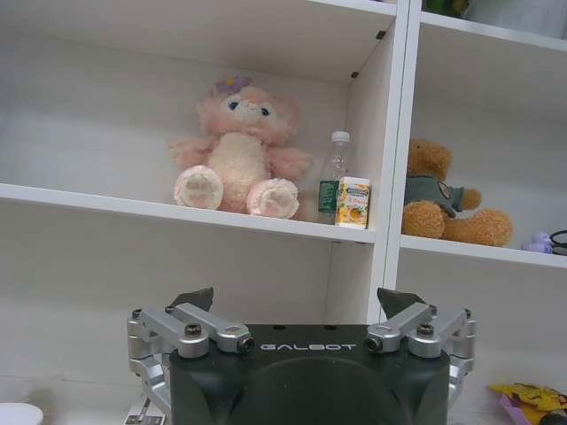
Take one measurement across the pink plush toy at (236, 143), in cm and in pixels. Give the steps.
Physical span ~ 20.2 cm
Endpoints: (190, 138), (306, 153)
Apparent span = sqrt((306 - 190)**2 + (153 - 138)**2) = 117 px
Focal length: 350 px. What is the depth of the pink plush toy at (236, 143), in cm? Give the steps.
Distance from the camera = focal length * physical span / apparent span = 350 * 20.2 / 117 = 60.4 cm
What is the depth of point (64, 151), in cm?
68.3
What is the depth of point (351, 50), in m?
0.624
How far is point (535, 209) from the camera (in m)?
0.789
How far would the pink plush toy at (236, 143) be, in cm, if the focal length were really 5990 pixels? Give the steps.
Distance from the camera = focal length * physical span / apparent span = 5990 * 20.2 / 117 = 1034.2 cm
